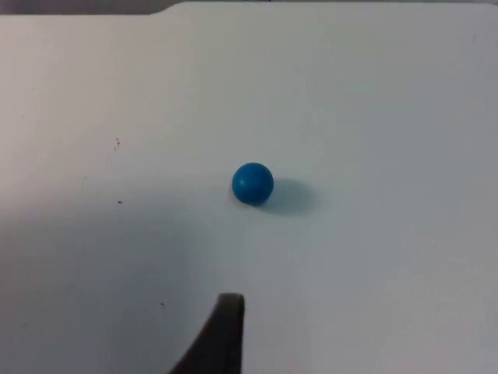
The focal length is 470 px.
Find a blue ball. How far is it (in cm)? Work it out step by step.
Location: (253, 178)
Endpoints: (252, 163), (252, 205)
Size in pixels = 205 - 163 = 42 px
Real size ≈ 4.3 cm
Depth = focal length × real size / size in pixels = 470 × 4.3 / 42 = 48.1 cm
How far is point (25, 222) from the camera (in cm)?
47.2
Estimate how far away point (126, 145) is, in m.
0.525
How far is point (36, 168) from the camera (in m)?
0.505
